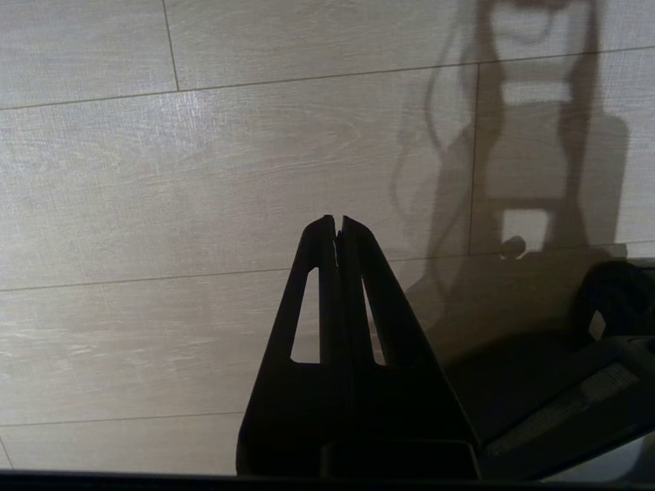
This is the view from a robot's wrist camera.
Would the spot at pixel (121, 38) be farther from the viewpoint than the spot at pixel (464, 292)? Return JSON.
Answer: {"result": false}
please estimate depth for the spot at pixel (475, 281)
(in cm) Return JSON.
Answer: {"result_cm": 51.0}
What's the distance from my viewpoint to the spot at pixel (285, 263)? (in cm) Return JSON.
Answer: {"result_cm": 49.1}
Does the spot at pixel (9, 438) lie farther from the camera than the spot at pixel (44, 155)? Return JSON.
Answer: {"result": true}
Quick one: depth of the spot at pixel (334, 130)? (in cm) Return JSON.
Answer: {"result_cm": 44.2}
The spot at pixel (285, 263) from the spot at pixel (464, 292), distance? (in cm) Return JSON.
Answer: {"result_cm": 20.6}
